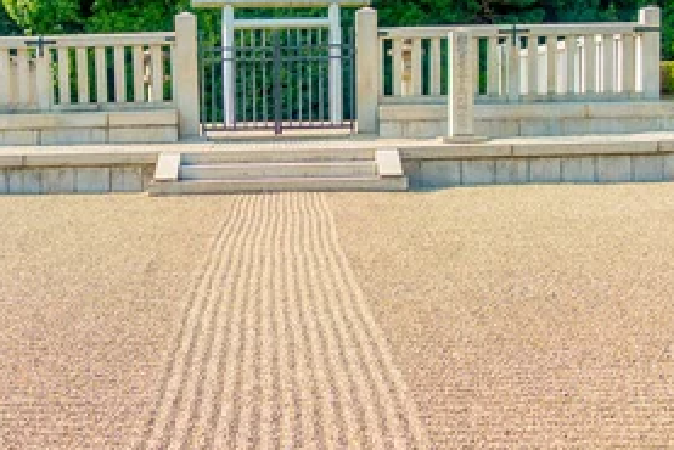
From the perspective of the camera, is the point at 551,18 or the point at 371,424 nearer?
the point at 371,424

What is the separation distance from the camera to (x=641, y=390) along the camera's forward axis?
277cm

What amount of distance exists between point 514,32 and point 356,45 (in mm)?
1620

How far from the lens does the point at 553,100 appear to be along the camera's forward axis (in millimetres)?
9975

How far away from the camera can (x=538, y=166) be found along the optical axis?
7.86 metres

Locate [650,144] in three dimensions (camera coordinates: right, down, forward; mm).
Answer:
(2585, -673, 7916)

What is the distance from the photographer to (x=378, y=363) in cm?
303

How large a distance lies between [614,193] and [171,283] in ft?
13.6

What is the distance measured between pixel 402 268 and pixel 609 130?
6.16m

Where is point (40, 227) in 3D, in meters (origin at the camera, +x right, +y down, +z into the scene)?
(-1.87, 0.02, 5.78)

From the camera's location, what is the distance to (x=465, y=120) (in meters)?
8.35

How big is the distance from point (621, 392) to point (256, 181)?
5062 mm

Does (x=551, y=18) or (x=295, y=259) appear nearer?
(x=295, y=259)

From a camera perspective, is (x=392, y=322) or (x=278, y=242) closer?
(x=392, y=322)

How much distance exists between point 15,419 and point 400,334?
1393 millimetres

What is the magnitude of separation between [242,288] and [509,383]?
1.58 meters

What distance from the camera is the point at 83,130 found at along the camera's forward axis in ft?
31.2

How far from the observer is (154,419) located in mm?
2524

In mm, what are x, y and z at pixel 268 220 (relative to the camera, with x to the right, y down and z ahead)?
(-451, -34, 6112)

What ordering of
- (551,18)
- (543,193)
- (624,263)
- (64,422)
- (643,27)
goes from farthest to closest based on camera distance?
(551,18) > (643,27) > (543,193) > (624,263) > (64,422)

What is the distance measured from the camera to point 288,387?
2798mm

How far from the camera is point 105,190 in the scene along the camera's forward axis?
25.2 ft

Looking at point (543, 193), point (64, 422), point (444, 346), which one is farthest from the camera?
point (543, 193)
